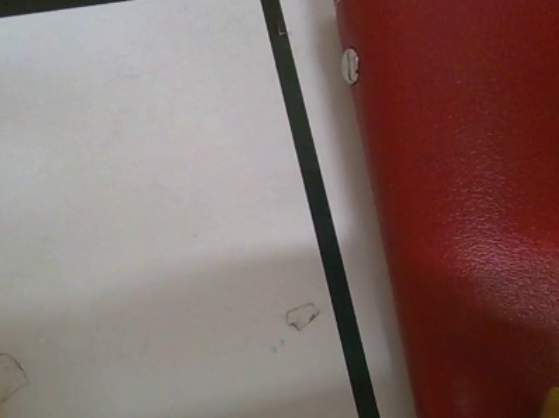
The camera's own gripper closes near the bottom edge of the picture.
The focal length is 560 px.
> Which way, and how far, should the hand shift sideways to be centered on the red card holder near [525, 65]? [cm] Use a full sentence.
The lateral shift required before the jaws line up with the red card holder near [525, 65] is 4.6 cm right.
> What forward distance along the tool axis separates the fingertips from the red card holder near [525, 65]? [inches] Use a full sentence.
Looking down the gripper's axis, the fingertips are behind the red card holder near [525, 65] by 1.2 in.
